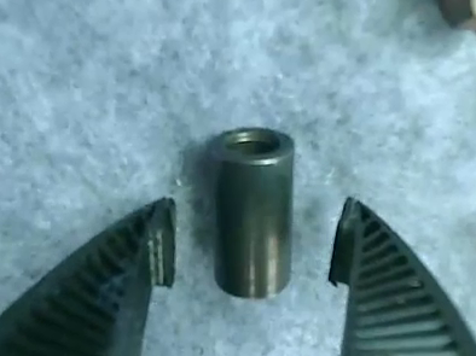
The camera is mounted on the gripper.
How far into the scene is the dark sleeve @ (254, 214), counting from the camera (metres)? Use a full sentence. The distance from the camera to the dark sleeve @ (254, 214) is 0.110 metres.
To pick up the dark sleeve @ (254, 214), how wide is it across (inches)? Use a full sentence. To fit around the dark sleeve @ (254, 214), the fingers should spread 0.6 inches.
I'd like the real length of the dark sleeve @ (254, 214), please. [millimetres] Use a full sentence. The span of the dark sleeve @ (254, 214) along its longest direction is 36 millimetres.
